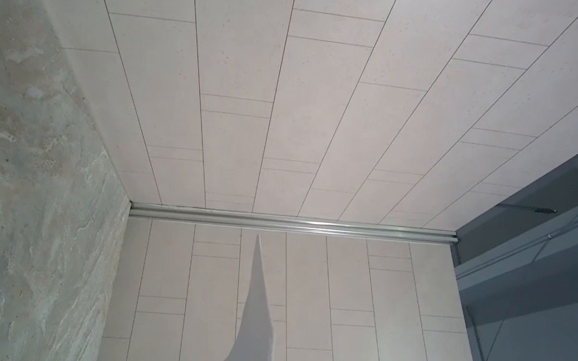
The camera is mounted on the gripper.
For my depth test, please say which of the spot at pixel column 156, row 65 and the spot at pixel column 539, row 153 is the farther object.
Of the spot at pixel column 156, row 65 and the spot at pixel column 539, row 153, the one farther from the camera is the spot at pixel column 539, row 153.
Give the depth of the spot at pixel column 224, row 113 relative to the camera. Answer in millimetres. Roughly is fine.
The camera sees the spot at pixel column 224, row 113 at a depth of 614 millimetres.
Relative to the camera, is the spot at pixel column 348, row 46 nearer than the spot at pixel column 455, row 153?
yes
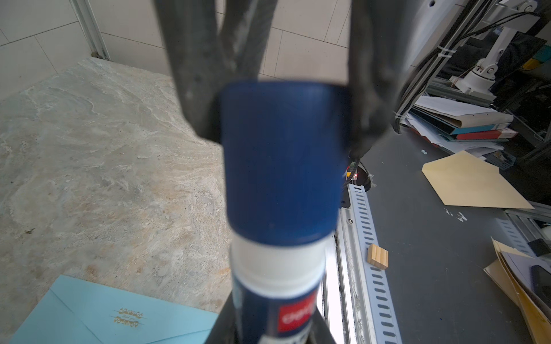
For my depth test, please say which of the spot at pixel column 55, row 119 and the spot at pixel column 374, row 289 is the farther object.
Of the spot at pixel column 55, row 119 and the spot at pixel column 374, row 289, the one farther from the camera is the spot at pixel column 55, row 119.
Give the depth of the spot at pixel column 421, row 63 relative to the camera. Answer in millimetres. Roughly is fine.
The camera sees the spot at pixel column 421, row 63 at a depth of 548 millimetres.
Relative to the camera, is the spot at pixel column 227, row 286 nearer than the spot at pixel column 99, row 15?
yes
